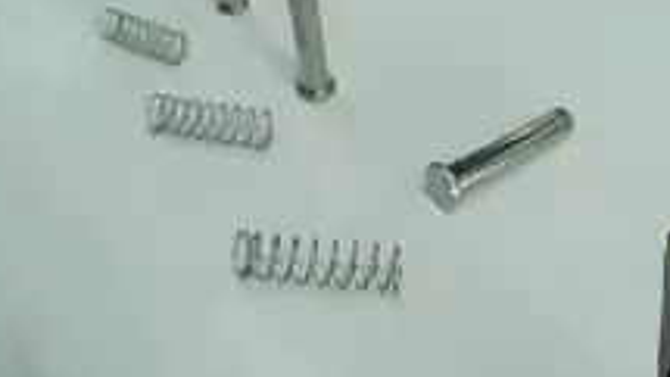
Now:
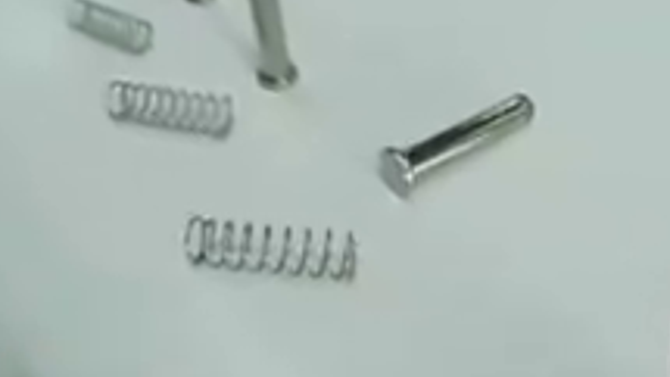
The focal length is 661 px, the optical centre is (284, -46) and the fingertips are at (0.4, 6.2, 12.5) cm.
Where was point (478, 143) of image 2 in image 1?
[521, 157]
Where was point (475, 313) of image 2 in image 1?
[519, 324]
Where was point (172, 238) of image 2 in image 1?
[218, 252]
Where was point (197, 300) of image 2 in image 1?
[229, 311]
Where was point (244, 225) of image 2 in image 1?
[291, 239]
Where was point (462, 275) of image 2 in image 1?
[506, 287]
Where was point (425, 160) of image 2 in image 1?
[470, 174]
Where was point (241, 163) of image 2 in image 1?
[282, 176]
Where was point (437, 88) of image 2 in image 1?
[475, 96]
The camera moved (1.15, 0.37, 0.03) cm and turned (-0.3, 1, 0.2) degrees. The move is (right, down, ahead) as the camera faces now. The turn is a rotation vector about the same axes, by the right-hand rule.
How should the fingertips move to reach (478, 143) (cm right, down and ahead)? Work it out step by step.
Match in image 1: (521, 157)
Lens distortion: too large to triangulate
Depth: about 21.6 cm
Right of the camera: about 6.8 cm
Down from the camera: about 6.6 cm
Offset = (right, down, depth) - fingertips = (6.8, 6.6, 21.6) - (0.4, 6.2, 12.5) = (6.4, 0.4, 9.1) cm
If I closed now, would that point be between the fingertips? no
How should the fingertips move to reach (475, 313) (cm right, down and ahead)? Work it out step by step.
Match in image 1: (519, 324)
Lens distortion: too large to triangulate
Depth: about 16.0 cm
Right of the camera: about 5.3 cm
Down from the camera: about 10.1 cm
Offset = (right, down, depth) - fingertips = (5.3, 10.1, 16.0) - (0.4, 6.2, 12.5) = (4.9, 3.9, 3.5) cm
If I closed now, would that point be between the fingertips? no
